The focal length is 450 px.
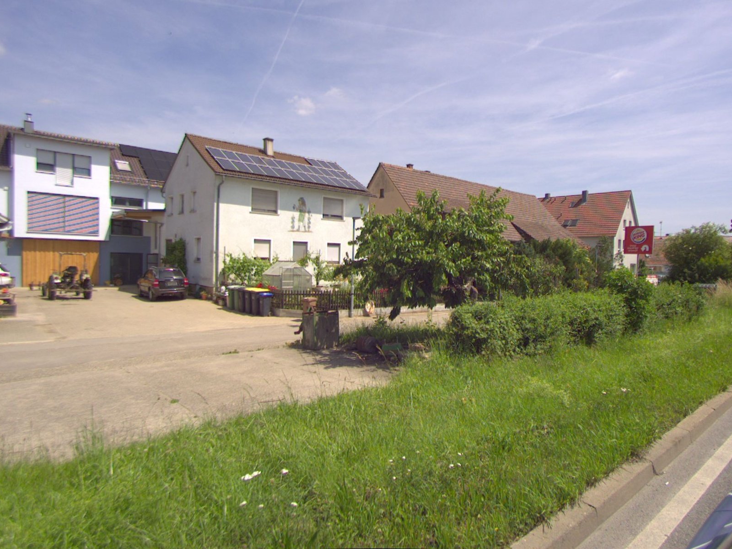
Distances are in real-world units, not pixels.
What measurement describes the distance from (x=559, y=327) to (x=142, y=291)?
23.0 m

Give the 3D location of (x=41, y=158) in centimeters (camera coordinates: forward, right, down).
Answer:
(2921, -2049, -702)

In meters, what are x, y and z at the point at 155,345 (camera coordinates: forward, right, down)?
(12.22, -5.57, 1.80)

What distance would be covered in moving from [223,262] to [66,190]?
566 inches

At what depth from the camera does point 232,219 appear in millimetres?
24899

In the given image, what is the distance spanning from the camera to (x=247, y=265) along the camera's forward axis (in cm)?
2437

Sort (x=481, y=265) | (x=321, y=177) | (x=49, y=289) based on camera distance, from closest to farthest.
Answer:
(x=481, y=265) < (x=49, y=289) < (x=321, y=177)

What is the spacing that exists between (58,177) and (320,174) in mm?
16910

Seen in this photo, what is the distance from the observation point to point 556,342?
8.08 metres

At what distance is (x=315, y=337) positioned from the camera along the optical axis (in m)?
11.5

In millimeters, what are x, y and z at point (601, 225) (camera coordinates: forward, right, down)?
(57045, 30052, -6060)

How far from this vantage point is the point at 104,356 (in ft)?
35.4

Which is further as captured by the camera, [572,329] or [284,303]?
[284,303]

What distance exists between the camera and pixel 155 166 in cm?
3551

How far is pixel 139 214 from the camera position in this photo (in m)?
30.0

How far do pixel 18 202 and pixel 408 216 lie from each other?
29.4 m

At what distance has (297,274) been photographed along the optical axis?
24.6 m

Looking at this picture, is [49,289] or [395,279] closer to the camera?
[395,279]

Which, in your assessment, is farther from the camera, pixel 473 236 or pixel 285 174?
pixel 285 174

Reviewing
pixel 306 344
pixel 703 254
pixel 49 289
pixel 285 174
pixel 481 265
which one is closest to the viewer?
pixel 481 265

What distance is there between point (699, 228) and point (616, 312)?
25388 mm

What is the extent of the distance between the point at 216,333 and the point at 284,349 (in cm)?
398

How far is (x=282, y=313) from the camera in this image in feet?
62.0
